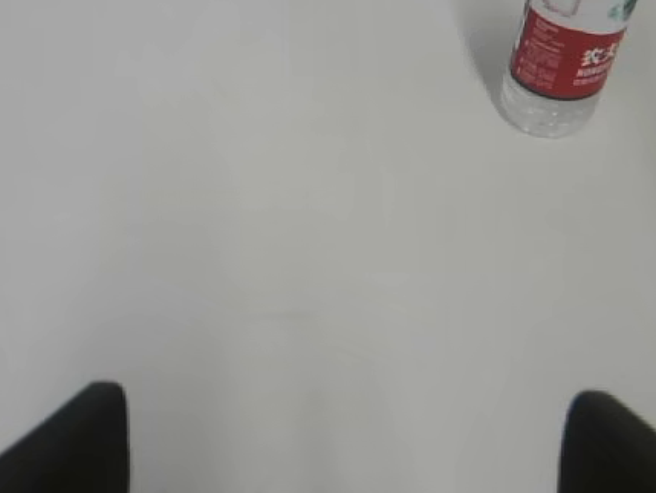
**Tell me which of point (222, 141) and point (185, 296) is more distant from the lens. Answer in a sentence.**
That's point (222, 141).

**How far away does the bottle at (577, 26) sit from the point where this was shot? A rough figure will do. Answer in a sentence.**
It's about 417 millimetres away.

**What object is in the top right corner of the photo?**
A clear plastic water bottle

**Verify: point (535, 280) has smaller depth from the camera than point (494, 486). Write 1 for yes and 0 for no.**
0

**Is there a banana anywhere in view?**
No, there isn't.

**distance from camera to point (623, 74)? A rough figure will do. Tell me briefly.**
533 millimetres or so.

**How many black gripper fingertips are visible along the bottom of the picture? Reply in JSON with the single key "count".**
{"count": 2}

